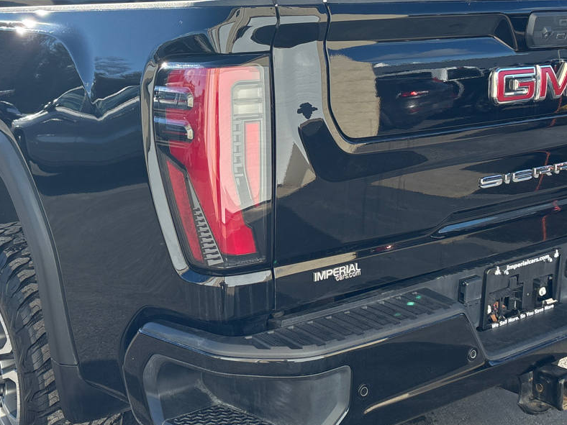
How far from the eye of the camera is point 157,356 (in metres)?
1.99

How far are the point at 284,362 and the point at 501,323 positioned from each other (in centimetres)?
88

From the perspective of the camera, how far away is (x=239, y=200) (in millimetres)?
1865

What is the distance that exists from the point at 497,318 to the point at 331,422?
29.4 inches

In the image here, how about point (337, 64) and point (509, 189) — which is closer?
point (337, 64)

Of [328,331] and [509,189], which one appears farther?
[509,189]

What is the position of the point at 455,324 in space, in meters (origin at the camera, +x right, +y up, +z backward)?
(0.43, -0.28, -2.14)

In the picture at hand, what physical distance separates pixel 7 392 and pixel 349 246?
51.2 inches

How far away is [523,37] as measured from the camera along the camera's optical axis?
226cm

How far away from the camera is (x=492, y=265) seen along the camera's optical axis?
242 cm

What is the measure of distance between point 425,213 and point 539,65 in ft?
1.78

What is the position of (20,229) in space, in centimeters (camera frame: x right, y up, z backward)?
(-82, -5, -251)

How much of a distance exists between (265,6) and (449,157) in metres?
0.68

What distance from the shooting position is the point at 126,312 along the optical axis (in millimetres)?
2088

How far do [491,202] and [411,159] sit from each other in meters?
0.37

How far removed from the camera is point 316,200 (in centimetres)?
196

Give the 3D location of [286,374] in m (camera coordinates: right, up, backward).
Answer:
(0.00, -0.36, -1.87)

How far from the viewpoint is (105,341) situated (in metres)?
2.16

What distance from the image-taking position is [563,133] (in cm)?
246

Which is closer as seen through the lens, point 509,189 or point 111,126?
point 111,126

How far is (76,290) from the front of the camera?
2.18m
